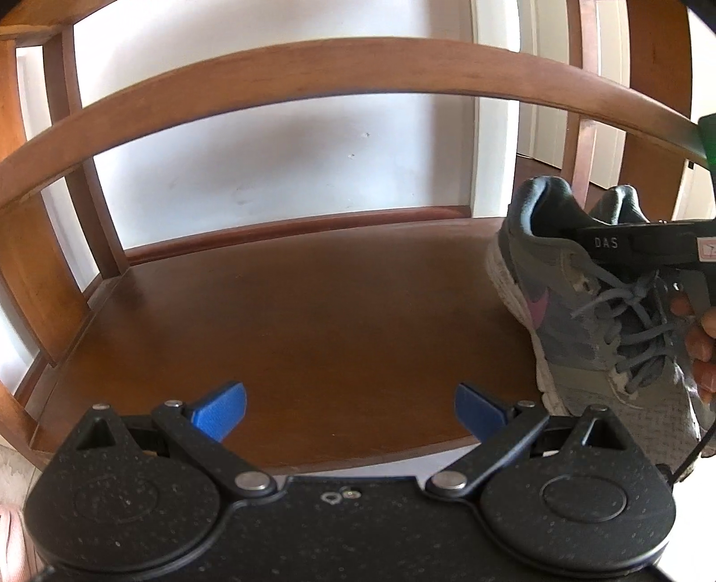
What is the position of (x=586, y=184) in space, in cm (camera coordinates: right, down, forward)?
(33.7, -17.7, 37.7)

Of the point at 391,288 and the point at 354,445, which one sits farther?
the point at 391,288

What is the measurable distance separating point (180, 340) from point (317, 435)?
0.15 meters

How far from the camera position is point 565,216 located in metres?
0.20

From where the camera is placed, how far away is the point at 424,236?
37.0cm

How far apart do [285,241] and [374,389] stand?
23.5 centimetres

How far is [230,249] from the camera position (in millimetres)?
382

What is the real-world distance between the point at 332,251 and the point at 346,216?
0.14 m

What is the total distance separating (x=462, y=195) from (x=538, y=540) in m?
0.52

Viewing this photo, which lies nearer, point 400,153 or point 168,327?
point 168,327

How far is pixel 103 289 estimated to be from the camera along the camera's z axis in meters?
0.33

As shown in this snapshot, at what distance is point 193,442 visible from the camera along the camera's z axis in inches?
2.80

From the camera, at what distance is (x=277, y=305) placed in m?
0.28

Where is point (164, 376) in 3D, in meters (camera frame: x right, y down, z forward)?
(-0.143, 0.053, 0.223)

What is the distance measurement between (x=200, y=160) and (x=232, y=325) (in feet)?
0.93

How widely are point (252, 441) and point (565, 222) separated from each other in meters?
0.26

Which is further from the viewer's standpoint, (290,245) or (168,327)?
(290,245)

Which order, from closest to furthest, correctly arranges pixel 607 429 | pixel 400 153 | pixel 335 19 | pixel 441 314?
pixel 607 429, pixel 441 314, pixel 335 19, pixel 400 153

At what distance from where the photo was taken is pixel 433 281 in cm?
29.7

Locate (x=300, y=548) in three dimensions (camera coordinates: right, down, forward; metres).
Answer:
(-0.009, 0.040, 0.044)

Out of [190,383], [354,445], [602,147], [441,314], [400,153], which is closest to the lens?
[354,445]

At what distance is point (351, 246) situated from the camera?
0.36 meters

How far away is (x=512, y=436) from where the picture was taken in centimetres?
7.5
